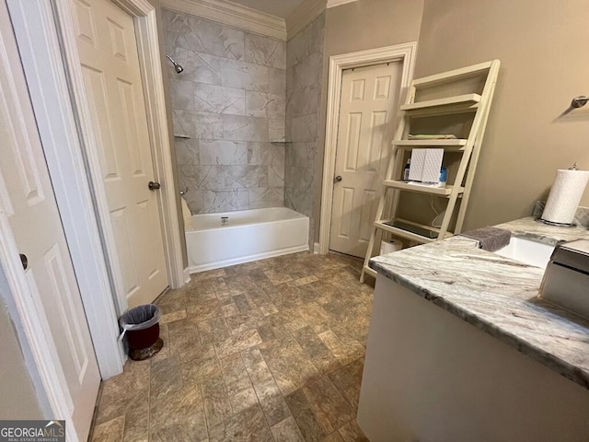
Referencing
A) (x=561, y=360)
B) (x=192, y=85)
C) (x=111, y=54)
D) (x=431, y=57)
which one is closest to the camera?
(x=561, y=360)

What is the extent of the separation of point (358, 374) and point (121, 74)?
2.15 meters

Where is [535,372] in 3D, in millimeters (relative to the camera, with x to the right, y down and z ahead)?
(418, 263, 420)

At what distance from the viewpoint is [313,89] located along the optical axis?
2486 mm

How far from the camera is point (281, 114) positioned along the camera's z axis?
3059mm

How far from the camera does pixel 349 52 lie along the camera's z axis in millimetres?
2125

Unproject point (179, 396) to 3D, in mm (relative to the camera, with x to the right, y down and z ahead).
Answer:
(-542, 823, 1134)

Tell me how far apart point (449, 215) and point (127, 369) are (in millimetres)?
2079

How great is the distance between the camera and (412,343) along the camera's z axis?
0.64 m

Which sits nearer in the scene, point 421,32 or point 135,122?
point 135,122

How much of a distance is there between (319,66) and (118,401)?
2825mm

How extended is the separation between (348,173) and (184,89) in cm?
192

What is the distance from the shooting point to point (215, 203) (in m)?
2.98

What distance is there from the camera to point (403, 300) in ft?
2.13

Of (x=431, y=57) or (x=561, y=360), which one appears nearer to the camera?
(x=561, y=360)

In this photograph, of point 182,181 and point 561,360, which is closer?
point 561,360

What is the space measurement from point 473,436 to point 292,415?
0.78m

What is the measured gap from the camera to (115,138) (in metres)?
1.39

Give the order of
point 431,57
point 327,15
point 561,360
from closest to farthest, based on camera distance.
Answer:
point 561,360 < point 431,57 < point 327,15

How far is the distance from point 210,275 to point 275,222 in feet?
2.72

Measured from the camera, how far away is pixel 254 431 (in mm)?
1004

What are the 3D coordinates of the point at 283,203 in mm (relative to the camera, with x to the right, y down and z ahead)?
(-147, -249, 3354)

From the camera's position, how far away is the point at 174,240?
1882 millimetres
